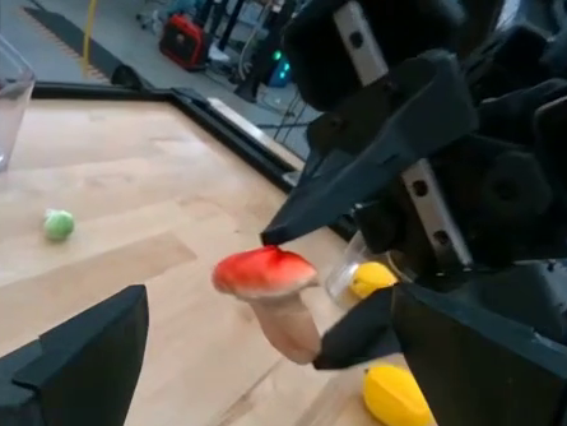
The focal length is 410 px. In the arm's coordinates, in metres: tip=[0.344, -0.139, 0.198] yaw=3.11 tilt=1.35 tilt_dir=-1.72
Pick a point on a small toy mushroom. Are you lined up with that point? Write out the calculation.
Small toy mushroom: at (266, 283)
Spot straight below the gripper: (267, 305)
Error right in the picture ≈ -0.007 m
Error up in the picture ≈ -0.005 m, after correcting for the viewing angle (in raw pixels, the point is above the landing spot)
Picture right, in the arm's axes = (cos(yaw), sin(yaw)) = (cos(3.11), sin(3.11)) = (-1.000, 0.032)
Picture up, in the arm's axes = (-sin(yaw), cos(yaw)) = (-0.032, -1.000)
Move = error right × picture right + error up × picture up = -0.007 × (-1.000, 0.032) + (-0.005) × (-0.032, -1.000) = (0.007, 0.005) m
Goal = tip + move = (0.344, -0.139) + (0.007, 0.005) = (0.351, -0.134) m
Distance to move = √(0.007² + 0.005²) = 0.009 m
Lined up (within 0.02 m)? 0.009 < 0.02, so yes
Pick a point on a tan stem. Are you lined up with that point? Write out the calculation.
Tan stem: at (288, 328)
Spot straight below the gripper: (267, 305)
Error right in the picture ≈ 0.004 m
Error up in the picture ≈ -0.008 m
Picture right, in the arm's axes = (cos(yaw), sin(yaw)) = (cos(3.11), sin(3.11)) = (-1.000, 0.032)
Picture up, in the arm's axes = (-sin(yaw), cos(yaw)) = (-0.032, -1.000)
Move = error right × picture right + error up × picture up = 0.004 × (-1.000, 0.032) + (-0.008) × (-0.032, -1.000) = (-0.004, 0.008) m
Goal = tip + move = (0.344, -0.139) + (-0.004, 0.008) = (0.340, -0.131) m
Distance to move = √((-0.004)² + 0.008²) = 0.009 m
Lined up (within 0.02 m)? 0.009 < 0.02, so yes
